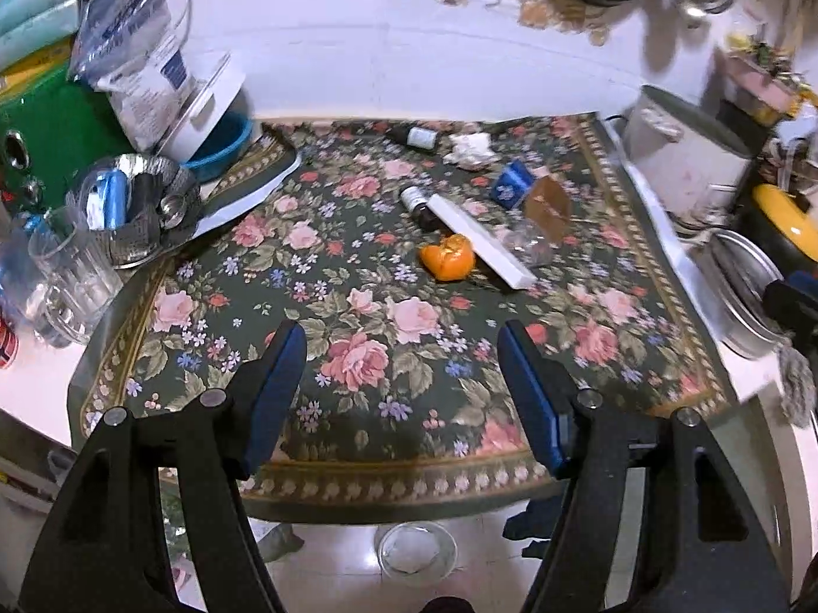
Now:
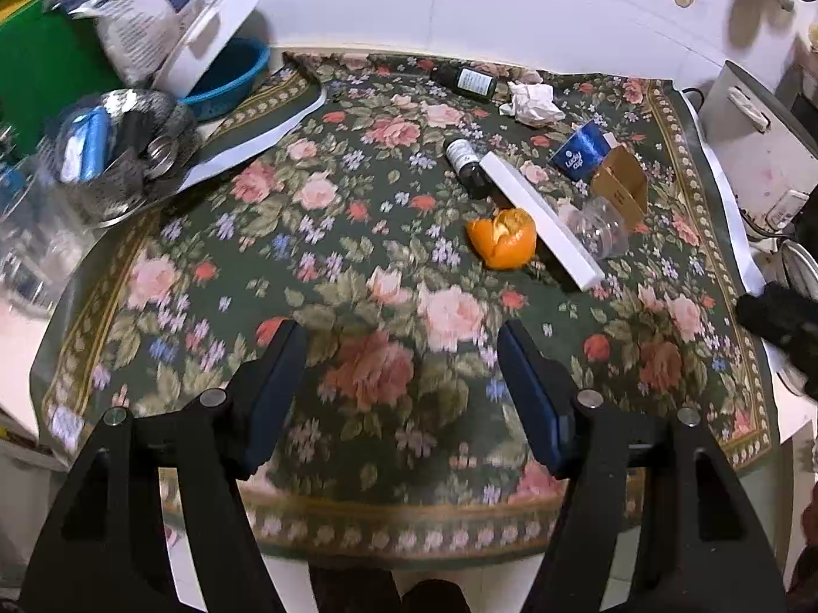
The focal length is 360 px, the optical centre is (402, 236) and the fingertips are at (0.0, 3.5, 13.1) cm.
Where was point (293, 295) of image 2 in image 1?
[290, 313]
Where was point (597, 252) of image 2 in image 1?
[529, 262]
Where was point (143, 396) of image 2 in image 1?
[173, 399]
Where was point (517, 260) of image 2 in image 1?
[459, 273]
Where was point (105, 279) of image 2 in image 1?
[136, 308]
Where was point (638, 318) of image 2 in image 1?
[570, 309]
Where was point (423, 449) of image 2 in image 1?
[402, 415]
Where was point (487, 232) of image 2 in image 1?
[435, 254]
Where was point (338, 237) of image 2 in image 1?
[321, 268]
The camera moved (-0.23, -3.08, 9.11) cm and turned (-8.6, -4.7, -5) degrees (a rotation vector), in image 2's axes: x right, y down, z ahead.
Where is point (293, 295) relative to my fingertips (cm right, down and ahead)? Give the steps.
Same point in image 1: (290, 313)
Lens distortion: small
With the camera's turn undone = (290, 313) rotated by (8.6, 4.7, 5) degrees = (320, 249)
Parallax in y = 249 − 295 = -46 px
Pixels from centre = 249 − 236 = 13 px
Depth = (focal length × move down − pixels from centre × move ahead) / parallax = (360 × (-3.08) − 13 × 9.11) / (-46) = (-1108.8 − 118.43) / (-46) = -1227.23 / (-46) = 26.7 cm
Right of the camera ≈ -8.5 cm
Down from the camera ≈ 4.6 cm
Offset = (right, down, depth) − fingertips = (-8.5, 4.6, 26.7) − (0.0, 3.5, 13.1) = (-8.5, 1.1, 13.6) cm
Between the fingers? no
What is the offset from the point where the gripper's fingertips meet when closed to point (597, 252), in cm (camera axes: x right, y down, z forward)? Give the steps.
Same point in image 1: (529, 262)
Lens distortion: too large to triangulate
Estimated depth ≈ 31.2 cm
Right of the camera ≈ 18.9 cm
Down from the camera ≈ 1.6 cm
Offset = (right, down, depth) − fingertips = (18.9, 1.6, 31.2) − (0.0, 3.5, 13.1) = (18.9, -1.9, 18.1) cm
Between the fingers? no
